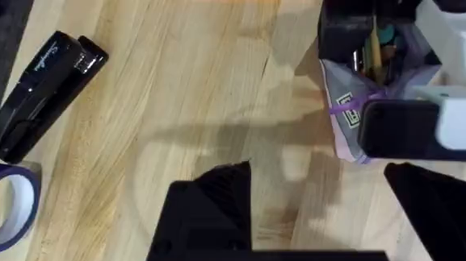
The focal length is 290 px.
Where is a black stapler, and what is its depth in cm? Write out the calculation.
Pixel: (70, 60)
Edge pixels: (20, 77), (61, 113)
Size in the image = √((61 - 20)² + (113 - 77)²) = 55 px
Real size ≈ 6.1 cm
Distance from the camera = focal length · real size / size in the image = 290 · 6.1 / 55 = 32.2 cm
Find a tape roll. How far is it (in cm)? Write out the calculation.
Pixel: (25, 181)
Edge pixels: (18, 167), (18, 240)
Size in the image = 240 - 167 = 73 px
Real size ≈ 8.9 cm
Distance from the camera = focal length · real size / size in the image = 290 · 8.9 / 73 = 35.4 cm
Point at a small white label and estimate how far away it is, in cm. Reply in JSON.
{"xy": [352, 116], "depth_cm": 34.1}
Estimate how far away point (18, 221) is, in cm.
35.5
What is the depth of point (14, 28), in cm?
38.3
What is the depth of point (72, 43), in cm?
33.3
